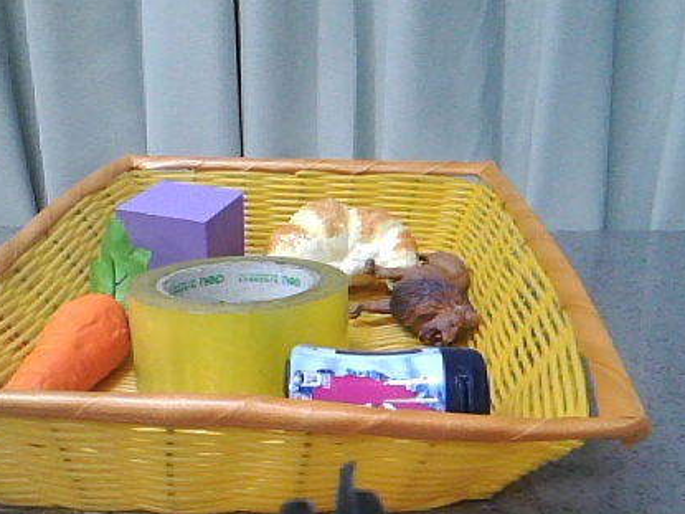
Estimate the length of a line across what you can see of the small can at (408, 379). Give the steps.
True size ≈ 7.8 cm
Edge pixels: (286, 377), (489, 381)
Size in pixels = √((489 - 286)² + (381 - 377)²) = 203 px
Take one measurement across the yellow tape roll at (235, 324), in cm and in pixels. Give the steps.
True size ≈ 10.4 cm
Edge pixels: (129, 321), (346, 329)
Size in pixels = √((346 - 129)² + (329 - 321)²) = 217 px
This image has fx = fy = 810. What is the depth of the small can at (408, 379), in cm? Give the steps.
Distance = focal length · true size / size in pixels = 810 · 7.8 / 203 = 31.1 cm
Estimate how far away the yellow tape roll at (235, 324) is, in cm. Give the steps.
Distance = focal length · true size / size in pixels = 810 · 10.4 / 217 = 38.8 cm
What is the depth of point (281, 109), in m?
0.74
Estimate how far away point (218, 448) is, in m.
0.27
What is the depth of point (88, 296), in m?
0.42
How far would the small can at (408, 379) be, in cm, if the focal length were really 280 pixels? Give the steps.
Distance = focal length · true size / size in pixels = 280 · 7.8 / 203 = 10.8 cm
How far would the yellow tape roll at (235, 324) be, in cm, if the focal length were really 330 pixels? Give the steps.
Distance = focal length · true size / size in pixels = 330 · 10.4 / 217 = 15.8 cm
